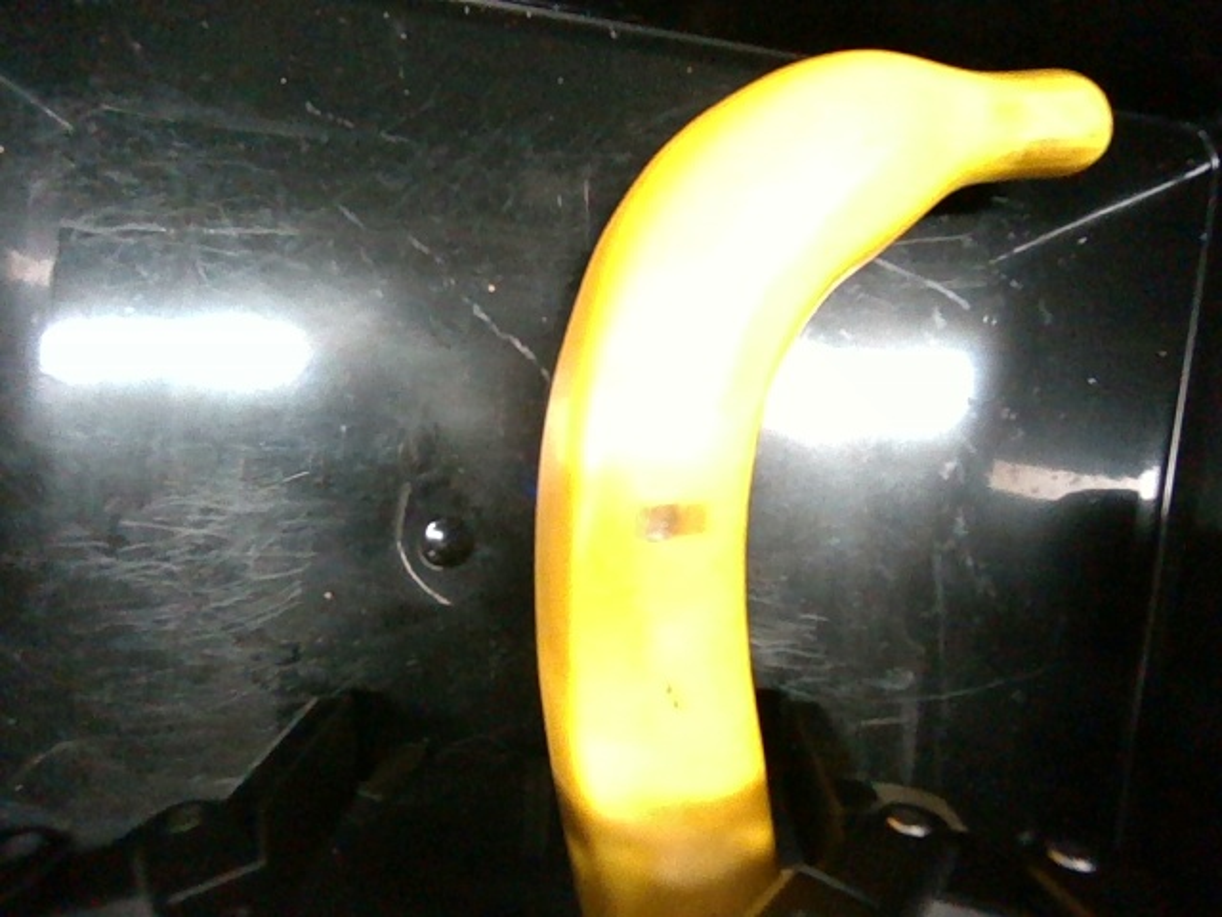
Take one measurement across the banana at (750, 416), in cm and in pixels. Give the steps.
Actual size: about 13.9 cm
Endpoints: (565, 826), (914, 57)
Size in the image = sqrt((914 - 565)^2 + (826 - 57)^2) = 844 px
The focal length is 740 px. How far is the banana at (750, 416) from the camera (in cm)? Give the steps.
Depth = focal length * actual size / size in the image = 740 * 13.9 / 844 = 12.2 cm
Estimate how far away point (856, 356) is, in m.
0.153
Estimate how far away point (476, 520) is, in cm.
14.9
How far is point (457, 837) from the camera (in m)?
0.150
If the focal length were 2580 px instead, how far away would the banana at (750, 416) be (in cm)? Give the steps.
Depth = focal length * actual size / size in the image = 2580 * 13.9 / 844 = 42.5 cm
